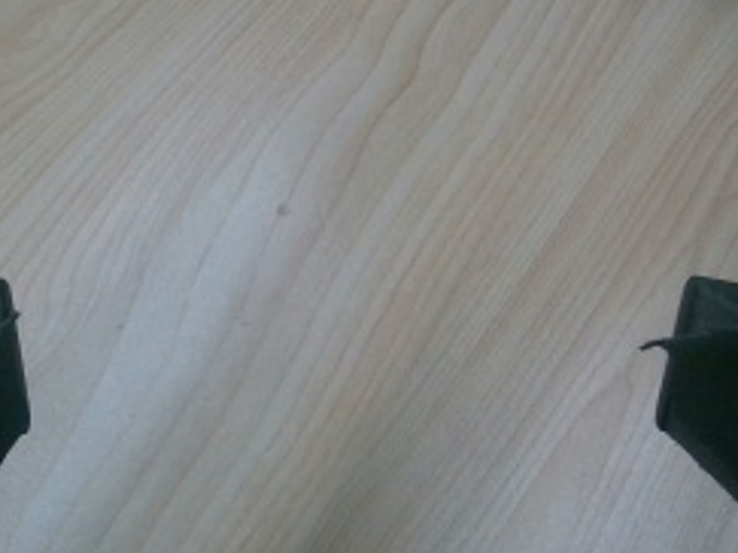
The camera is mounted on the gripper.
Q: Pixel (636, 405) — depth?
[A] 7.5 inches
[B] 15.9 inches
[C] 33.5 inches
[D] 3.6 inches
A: A
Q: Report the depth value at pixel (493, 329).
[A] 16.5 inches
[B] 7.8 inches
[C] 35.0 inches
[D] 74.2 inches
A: B
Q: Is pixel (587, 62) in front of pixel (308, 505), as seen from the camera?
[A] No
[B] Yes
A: A
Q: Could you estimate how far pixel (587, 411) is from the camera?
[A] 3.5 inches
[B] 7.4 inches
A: B
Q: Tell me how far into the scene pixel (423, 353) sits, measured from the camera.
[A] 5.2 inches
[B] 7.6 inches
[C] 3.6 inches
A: B
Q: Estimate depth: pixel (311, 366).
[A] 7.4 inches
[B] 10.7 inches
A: A
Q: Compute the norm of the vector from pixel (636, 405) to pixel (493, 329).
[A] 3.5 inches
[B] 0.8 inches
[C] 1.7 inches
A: C
